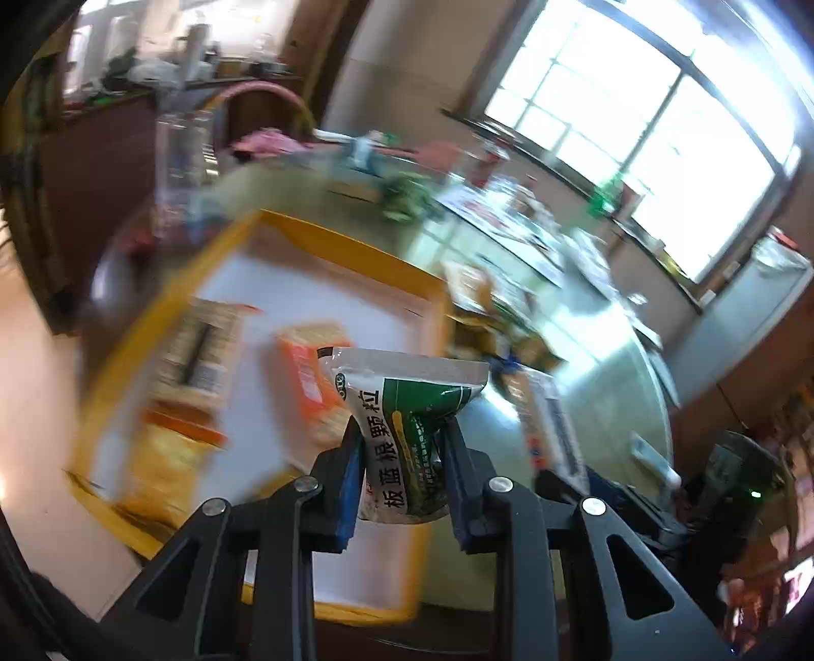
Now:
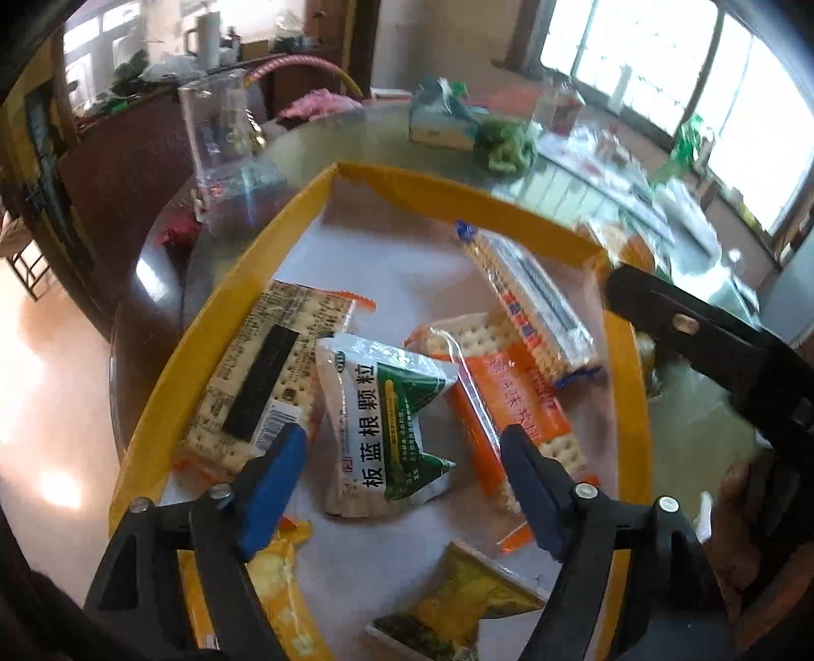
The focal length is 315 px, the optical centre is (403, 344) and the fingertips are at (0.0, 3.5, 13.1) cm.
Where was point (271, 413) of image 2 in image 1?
[202, 369]
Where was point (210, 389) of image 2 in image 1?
[160, 358]
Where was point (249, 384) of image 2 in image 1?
[189, 356]
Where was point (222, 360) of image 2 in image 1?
[166, 343]
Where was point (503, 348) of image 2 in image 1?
[332, 343]
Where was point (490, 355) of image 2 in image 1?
[320, 347]
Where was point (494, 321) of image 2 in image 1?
[334, 327]
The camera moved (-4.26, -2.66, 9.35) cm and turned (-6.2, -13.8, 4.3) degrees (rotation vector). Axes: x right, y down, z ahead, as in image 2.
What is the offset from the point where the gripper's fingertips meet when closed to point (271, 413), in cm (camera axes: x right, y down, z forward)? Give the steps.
In image 1: (202, 369)
Lens distortion: too large to triangulate
Depth ≈ 12.5 cm
Right of the camera ≈ -5.7 cm
Down from the camera ≈ 3.0 cm
Offset = (right, down, depth) - fingertips = (-5.7, 3.0, 12.5) - (0.0, 3.5, 13.1) = (-5.7, -0.5, -0.6) cm
Between the fingers? no
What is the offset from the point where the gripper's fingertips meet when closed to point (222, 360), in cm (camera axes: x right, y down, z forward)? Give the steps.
In image 1: (166, 343)
Lens distortion: too large to triangulate
Depth ≈ 13.6 cm
Right of the camera ≈ -8.9 cm
Down from the camera ≈ 0.8 cm
Offset = (right, down, depth) - fingertips = (-8.9, 0.8, 13.6) - (0.0, 3.5, 13.1) = (-8.9, -2.7, 0.5) cm
Between the fingers? no
